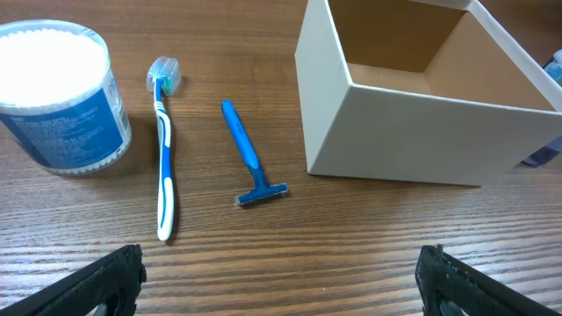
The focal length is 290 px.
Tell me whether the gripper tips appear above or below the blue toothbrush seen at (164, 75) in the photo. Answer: In the photo, the gripper tips are below the blue toothbrush seen at (164, 75).
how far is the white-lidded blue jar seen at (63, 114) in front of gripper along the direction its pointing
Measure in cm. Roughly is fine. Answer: 10 cm in the pointing direction.
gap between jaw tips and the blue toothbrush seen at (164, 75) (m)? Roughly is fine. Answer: Looks like 0.24 m.
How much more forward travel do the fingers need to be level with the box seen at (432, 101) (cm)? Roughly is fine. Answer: About 13 cm along the axis.
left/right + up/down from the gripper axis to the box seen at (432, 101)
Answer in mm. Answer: Move the gripper 106 mm to the right and 21 mm up.
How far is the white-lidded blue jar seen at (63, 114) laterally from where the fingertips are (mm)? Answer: 133 mm to the left, more or less.
